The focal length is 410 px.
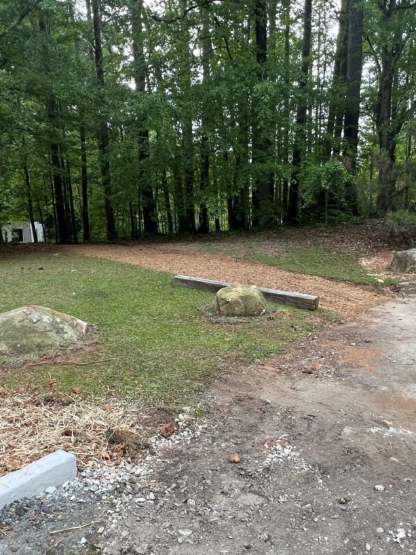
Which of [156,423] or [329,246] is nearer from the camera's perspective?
[156,423]

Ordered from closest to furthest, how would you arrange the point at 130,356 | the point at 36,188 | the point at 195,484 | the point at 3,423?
1. the point at 195,484
2. the point at 3,423
3. the point at 130,356
4. the point at 36,188

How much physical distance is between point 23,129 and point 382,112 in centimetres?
911

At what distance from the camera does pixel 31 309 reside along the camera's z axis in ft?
12.6

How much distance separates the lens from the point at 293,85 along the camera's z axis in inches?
481

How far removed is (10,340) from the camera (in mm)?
3614

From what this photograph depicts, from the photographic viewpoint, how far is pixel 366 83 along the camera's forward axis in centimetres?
1595

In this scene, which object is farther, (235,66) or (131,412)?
(235,66)

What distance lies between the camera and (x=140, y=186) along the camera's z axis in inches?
566

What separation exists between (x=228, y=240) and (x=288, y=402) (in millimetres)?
9917

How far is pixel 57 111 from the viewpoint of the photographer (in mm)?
11732

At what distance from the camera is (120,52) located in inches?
646

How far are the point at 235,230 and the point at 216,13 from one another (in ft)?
22.1

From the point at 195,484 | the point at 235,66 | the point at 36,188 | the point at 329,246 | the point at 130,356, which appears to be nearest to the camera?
the point at 195,484

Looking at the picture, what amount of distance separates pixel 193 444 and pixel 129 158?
1263 centimetres

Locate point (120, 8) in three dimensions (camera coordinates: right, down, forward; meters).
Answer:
(-2.42, -7.38, 11.79)

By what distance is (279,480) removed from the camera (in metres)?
2.05

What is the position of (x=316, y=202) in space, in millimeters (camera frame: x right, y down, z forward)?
(3580, -2445, 13857)

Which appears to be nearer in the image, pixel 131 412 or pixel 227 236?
pixel 131 412

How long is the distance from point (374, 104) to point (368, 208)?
537 cm

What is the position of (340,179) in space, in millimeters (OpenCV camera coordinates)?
(3428, -2518, 10930)

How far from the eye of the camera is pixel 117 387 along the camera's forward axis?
301 cm

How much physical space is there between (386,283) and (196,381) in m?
5.07
